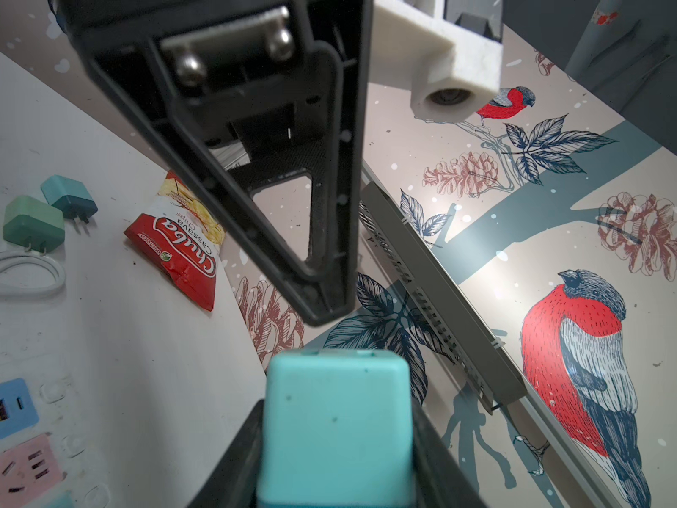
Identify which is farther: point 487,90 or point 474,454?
point 474,454

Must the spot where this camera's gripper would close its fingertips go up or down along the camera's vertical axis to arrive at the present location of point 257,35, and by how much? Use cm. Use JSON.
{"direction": "up", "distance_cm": 9.5}

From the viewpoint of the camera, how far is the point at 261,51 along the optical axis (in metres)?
0.067

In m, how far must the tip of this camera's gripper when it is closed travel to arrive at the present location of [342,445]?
0.022

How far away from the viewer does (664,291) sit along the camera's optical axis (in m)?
0.525

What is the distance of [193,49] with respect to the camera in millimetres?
62

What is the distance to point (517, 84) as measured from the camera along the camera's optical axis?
0.707 m

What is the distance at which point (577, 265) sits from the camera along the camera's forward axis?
570mm

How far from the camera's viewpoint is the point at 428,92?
0.408ft

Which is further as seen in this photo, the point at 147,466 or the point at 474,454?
the point at 474,454

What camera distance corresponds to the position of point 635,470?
46.1cm

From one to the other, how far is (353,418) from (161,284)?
48.0 cm

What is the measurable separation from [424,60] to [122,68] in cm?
11.2

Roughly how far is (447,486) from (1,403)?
29.2cm

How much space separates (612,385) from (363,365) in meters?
0.659

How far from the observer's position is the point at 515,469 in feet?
1.646

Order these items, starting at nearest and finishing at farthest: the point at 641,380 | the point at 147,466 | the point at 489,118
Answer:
the point at 147,466 → the point at 641,380 → the point at 489,118

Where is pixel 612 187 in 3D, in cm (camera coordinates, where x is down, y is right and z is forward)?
(-13.0, 57.4, 59.7)

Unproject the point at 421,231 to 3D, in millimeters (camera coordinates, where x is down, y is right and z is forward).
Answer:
(-48, 193, 662)

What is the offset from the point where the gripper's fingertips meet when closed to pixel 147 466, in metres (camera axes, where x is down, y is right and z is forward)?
(0.152, -0.192, 0.195)

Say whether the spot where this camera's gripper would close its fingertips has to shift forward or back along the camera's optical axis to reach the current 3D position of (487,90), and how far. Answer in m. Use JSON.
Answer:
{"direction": "forward", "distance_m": 0.025}

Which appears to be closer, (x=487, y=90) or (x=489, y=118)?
(x=487, y=90)

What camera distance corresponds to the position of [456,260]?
62.7 centimetres

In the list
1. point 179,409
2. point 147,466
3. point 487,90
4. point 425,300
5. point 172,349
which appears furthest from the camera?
point 425,300

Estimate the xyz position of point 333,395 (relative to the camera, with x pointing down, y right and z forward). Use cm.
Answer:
(3.5, -0.1, 7.6)

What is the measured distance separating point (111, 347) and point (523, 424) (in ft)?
2.124

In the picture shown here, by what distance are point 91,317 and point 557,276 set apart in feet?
2.492
